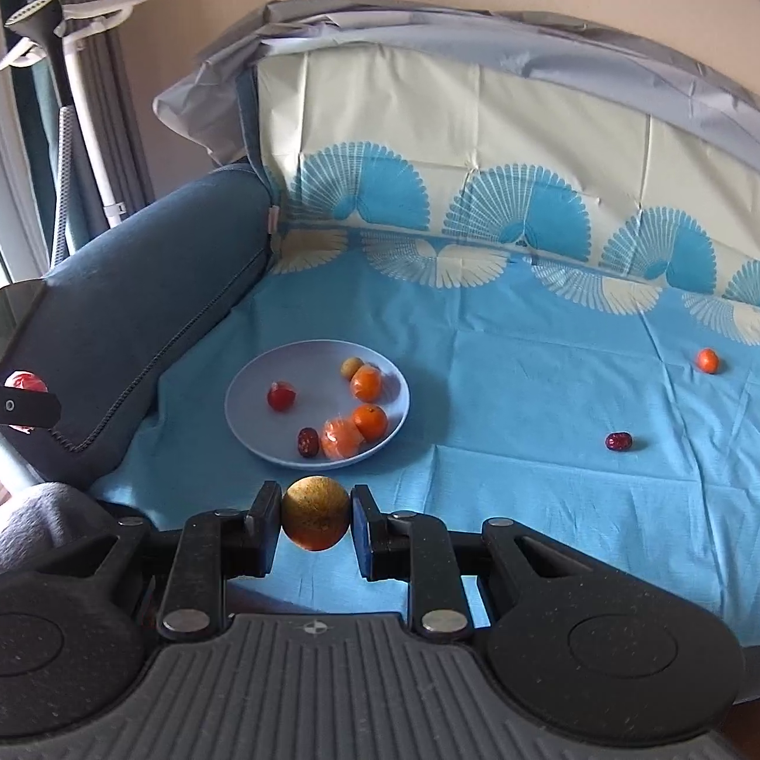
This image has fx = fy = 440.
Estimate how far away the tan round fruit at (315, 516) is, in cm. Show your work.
True size ~ 2.2 cm
Edge pixels: (315, 476), (315, 550)
Size in the image = 550 - 476 = 74 px
Depth = focal length * true size / size in the image = 440 * 2.2 / 74 = 13.1 cm
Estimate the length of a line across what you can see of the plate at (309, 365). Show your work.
True size ~ 19.7 cm
Edge pixels: (224, 405), (408, 405)
Size in the image = 408 - 224 = 184 px
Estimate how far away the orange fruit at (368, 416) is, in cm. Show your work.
True size ~ 3.7 cm
Edge pixels: (361, 406), (382, 436)
Size in the image = sqrt((382 - 361)**2 + (436 - 406)**2) = 37 px
Depth = focal length * true size / size in the image = 440 * 3.7 / 37 = 44.0 cm
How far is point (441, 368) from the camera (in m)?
0.525
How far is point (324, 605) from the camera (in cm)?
32.2
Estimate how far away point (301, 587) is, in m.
0.336
